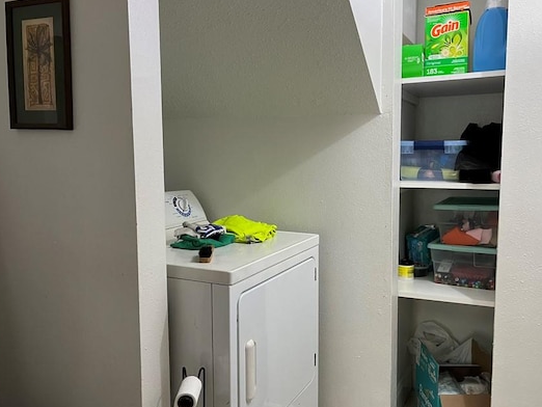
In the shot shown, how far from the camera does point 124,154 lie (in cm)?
120

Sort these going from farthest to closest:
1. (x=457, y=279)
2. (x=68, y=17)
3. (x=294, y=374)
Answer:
(x=457, y=279) → (x=294, y=374) → (x=68, y=17)

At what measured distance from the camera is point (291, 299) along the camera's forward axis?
1.71 meters

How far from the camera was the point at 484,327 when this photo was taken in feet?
7.75

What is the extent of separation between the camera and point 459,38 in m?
1.91

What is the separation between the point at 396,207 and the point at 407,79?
0.53 meters

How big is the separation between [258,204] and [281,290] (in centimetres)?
60

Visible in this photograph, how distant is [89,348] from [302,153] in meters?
1.14

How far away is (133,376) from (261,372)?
1.38 feet

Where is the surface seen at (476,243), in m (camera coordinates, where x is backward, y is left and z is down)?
(-2.03, -0.87, 0.17)

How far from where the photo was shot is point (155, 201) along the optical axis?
50.2 inches

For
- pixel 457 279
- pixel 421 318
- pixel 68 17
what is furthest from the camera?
pixel 421 318

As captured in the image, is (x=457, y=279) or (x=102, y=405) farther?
(x=457, y=279)

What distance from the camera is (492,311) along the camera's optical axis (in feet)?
7.63

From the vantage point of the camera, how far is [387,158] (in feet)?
6.19

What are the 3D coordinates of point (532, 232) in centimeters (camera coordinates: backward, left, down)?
(-171, -93, 10)

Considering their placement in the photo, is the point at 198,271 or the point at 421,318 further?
the point at 421,318

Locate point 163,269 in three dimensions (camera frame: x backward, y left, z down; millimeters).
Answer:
(-1340, 301, 185)

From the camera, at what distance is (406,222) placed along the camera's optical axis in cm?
239

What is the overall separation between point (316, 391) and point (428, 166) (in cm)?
106

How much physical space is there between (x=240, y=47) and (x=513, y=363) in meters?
1.54

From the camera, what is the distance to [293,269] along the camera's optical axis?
1716 millimetres

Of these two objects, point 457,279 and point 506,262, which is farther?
point 457,279
